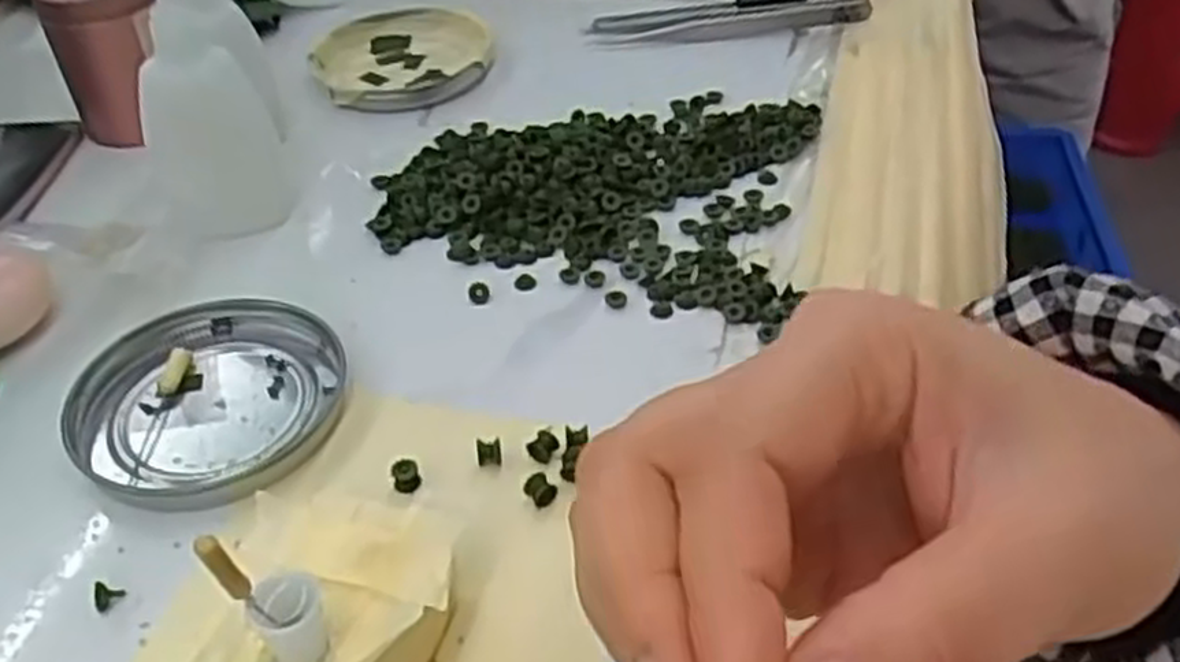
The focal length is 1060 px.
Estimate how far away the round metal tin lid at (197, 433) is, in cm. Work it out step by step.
Endpoints: (64, 402), (344, 402)
True size ≈ 8.4 cm
Apparent size = 344 - 64 = 280 px
Depth = focal length * true size / apparent size = 1060 * 8.4 / 280 = 31.8 cm
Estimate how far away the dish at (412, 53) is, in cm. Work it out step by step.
Endpoints: (311, 71), (494, 46)
True size ≈ 8.3 cm
Apparent size = sqrt((494 - 311)^2 + (71 - 46)^2) = 185 px
Depth = focal length * true size / apparent size = 1060 * 8.3 / 185 = 47.6 cm
